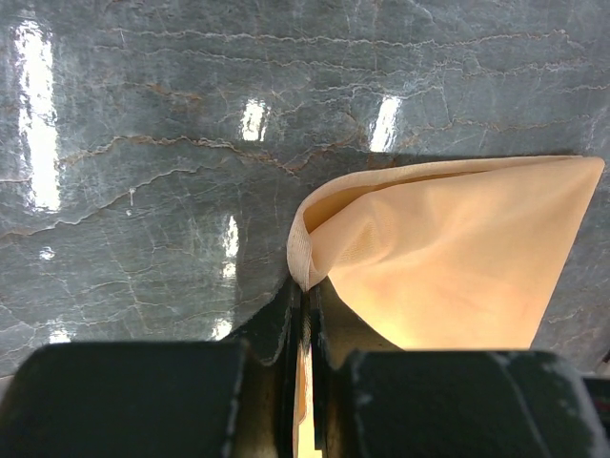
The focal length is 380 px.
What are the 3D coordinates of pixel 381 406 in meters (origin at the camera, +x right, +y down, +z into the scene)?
(0.006, 0.015, 0.031)

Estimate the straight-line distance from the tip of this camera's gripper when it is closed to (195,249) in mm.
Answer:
54

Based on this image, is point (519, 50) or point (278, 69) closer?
point (278, 69)

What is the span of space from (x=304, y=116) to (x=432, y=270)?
0.429 feet

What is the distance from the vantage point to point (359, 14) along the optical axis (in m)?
0.148

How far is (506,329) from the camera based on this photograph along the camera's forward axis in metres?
0.285

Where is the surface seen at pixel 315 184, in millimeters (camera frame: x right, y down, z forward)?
(3, -22, 176)

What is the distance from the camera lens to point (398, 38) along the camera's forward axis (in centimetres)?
15.9

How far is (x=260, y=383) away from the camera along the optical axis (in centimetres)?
4.5

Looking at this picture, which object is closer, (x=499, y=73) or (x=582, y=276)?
(x=499, y=73)

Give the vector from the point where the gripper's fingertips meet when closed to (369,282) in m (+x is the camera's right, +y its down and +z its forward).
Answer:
(0.036, 0.012, 0.067)

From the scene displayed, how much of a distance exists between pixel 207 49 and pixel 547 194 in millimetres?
215

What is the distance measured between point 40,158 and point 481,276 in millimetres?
251

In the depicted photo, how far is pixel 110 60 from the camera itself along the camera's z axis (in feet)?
0.407

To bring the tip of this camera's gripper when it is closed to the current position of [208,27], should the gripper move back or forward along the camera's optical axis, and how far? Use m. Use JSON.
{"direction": "back", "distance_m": 0.019}

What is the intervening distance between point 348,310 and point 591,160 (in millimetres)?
223

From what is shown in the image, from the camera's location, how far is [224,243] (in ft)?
0.566

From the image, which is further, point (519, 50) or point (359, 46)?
point (519, 50)

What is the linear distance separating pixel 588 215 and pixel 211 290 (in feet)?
0.910

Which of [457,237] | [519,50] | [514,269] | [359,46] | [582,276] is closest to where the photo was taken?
[359,46]

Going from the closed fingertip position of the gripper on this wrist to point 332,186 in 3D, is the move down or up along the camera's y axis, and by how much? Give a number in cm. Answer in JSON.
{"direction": "up", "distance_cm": 4.0}

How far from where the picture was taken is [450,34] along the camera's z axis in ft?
0.547

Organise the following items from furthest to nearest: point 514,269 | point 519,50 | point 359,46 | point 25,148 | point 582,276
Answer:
point 582,276 > point 514,269 > point 519,50 > point 359,46 > point 25,148

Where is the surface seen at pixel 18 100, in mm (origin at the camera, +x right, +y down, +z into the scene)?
(-95, -42, 120)

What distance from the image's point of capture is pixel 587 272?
318mm

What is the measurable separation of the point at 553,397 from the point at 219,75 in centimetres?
14.1

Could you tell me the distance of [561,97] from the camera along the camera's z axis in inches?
8.32
